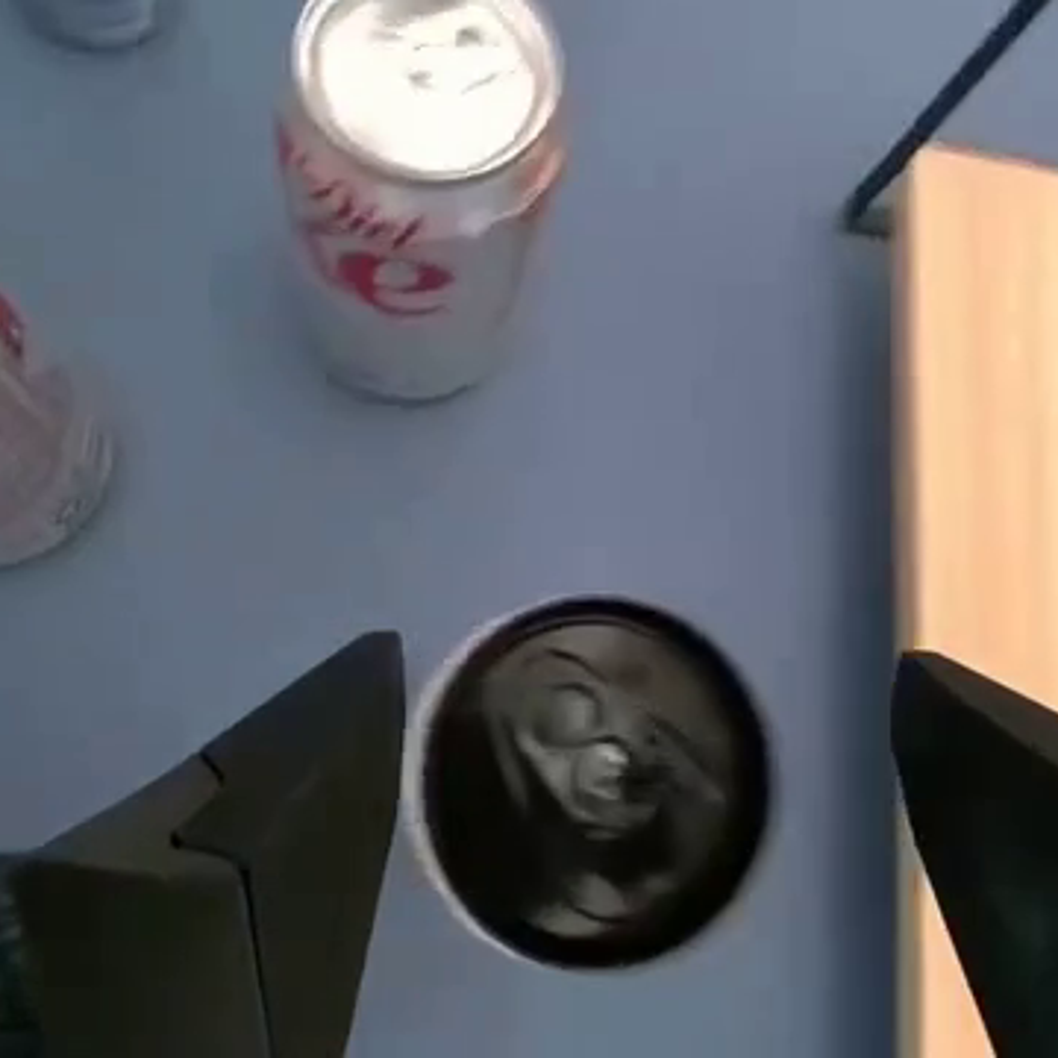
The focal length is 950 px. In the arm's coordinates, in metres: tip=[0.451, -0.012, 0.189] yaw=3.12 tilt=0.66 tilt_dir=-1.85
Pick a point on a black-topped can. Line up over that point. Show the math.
Black-topped can: at (583, 745)
Spot straight below the gripper: (584, 726)
Offset right in the picture: about 0.000 m
Offset up in the picture: about -0.003 m
Picture right, in the arm's axes = (cos(yaw), sin(yaw)) = (cos(3.12), sin(3.12)) = (-1.000, 0.022)
Picture up, in the arm's axes = (-sin(yaw), cos(yaw)) = (-0.022, -1.000)
Move = offset right * picture right + offset up * picture up = 0.000 * (-1.000, 0.022) + (-0.003) * (-0.022, -1.000) = (0.000, 0.003) m
Goal = tip + move = (0.451, -0.012) + (0.000, 0.003) = (0.451, -0.009) m
Distance to move = sqrt(0.000^2 + 0.003^2) = 0.003 m
Lined up to begin with (within 0.02 m)? 0.003 < 0.02, so yes
